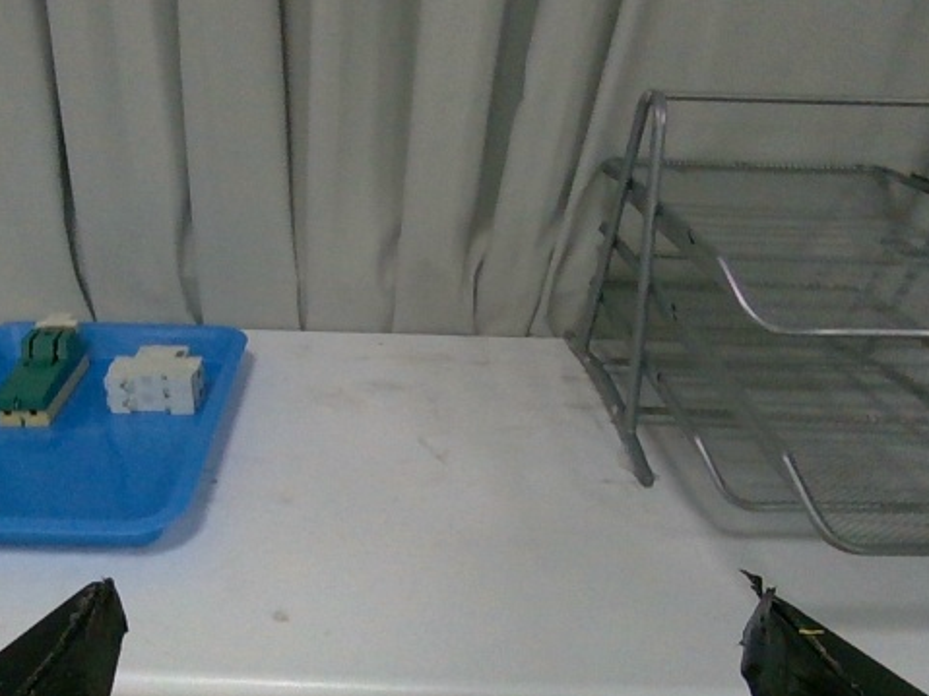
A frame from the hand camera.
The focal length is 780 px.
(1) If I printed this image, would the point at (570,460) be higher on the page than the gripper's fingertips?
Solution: Yes
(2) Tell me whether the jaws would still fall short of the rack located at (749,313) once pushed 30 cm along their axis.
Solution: Yes
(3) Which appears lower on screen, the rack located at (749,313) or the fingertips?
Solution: The fingertips
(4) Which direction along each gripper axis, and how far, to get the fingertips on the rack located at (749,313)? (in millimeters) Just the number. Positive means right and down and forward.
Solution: (+229, +102, +356)
